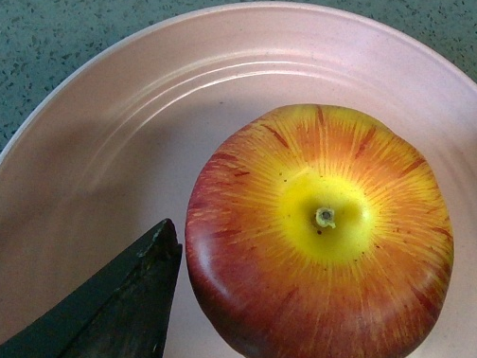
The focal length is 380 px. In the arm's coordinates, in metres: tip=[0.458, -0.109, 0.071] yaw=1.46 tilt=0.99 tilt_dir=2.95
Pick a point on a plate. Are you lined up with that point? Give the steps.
Plate: at (107, 158)
Where the gripper would land if lowered vertically: (327, 224)
Offset right in the image ≈ -0.075 m
Offset up in the image ≈ 0.030 m
Image right, in the arm's axes = (cos(yaw), sin(yaw)) = (cos(1.46), sin(1.46)) = (0.111, 0.994)
Image up, in the arm's axes = (-sin(yaw), cos(yaw)) = (-0.994, 0.111)
Move = offset right × image right + offset up × image up = -0.075 × (0.111, 0.994) + 0.030 × (-0.994, 0.111) = (-0.038, -0.071) m
Goal = tip + move = (0.458, -0.109) + (-0.038, -0.071) = (0.420, -0.180) m
Length of the move = √((-0.038)² + (-0.071)²) = 0.081 m
Lined up (within 0.02 m)? 0.081 ≥ 0.02, so no
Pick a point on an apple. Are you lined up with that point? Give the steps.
Apple: at (319, 234)
Where the gripper would land if lowered vertically: (327, 224)
Offset right in the image ≈ -0.006 m
Offset up in the image ≈ -0.008 m
Image right, in the arm's axes = (cos(yaw), sin(yaw)) = (cos(1.46), sin(1.46)) = (0.111, 0.994)
Image up, in the arm's axes = (-sin(yaw), cos(yaw)) = (-0.994, 0.111)
Move = offset right × image right + offset up × image up = -0.006 × (0.111, 0.994) + (-0.008) × (-0.994, 0.111) = (0.007, -0.007) m
Goal = tip + move = (0.458, -0.109) + (0.007, -0.007) = (0.465, -0.116) m
Length of the move = √(0.007² + (-0.007)²) = 0.010 m
Lined up (within 0.02 m)? 0.010 < 0.02, so yes
